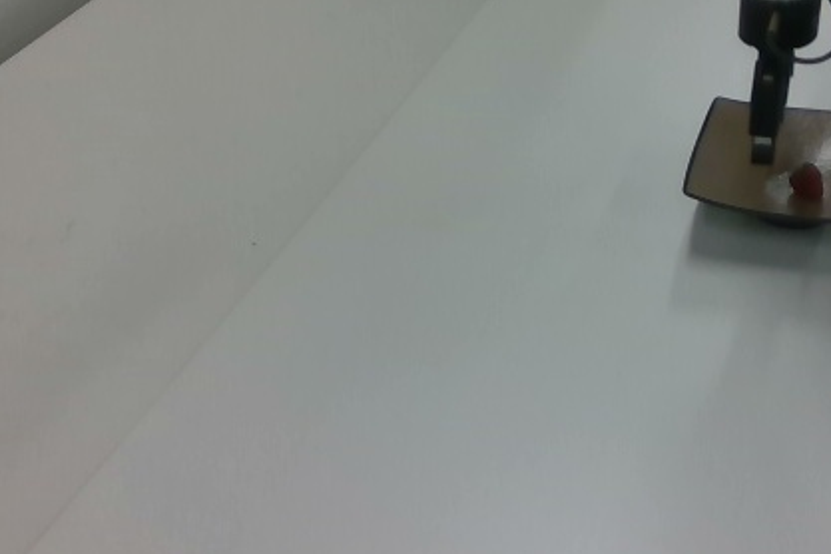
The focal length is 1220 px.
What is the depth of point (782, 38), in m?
1.139
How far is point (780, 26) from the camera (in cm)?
113.2
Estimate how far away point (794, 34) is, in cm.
113.6
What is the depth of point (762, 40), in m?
1.146
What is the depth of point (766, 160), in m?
1.199
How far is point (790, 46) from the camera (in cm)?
114.4
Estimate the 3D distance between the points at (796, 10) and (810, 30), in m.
0.030
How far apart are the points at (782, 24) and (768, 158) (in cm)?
13.6
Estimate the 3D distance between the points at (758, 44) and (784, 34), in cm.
2.6
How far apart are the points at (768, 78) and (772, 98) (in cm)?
1.9
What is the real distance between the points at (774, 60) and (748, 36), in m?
0.034
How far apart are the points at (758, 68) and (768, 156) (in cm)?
8.6
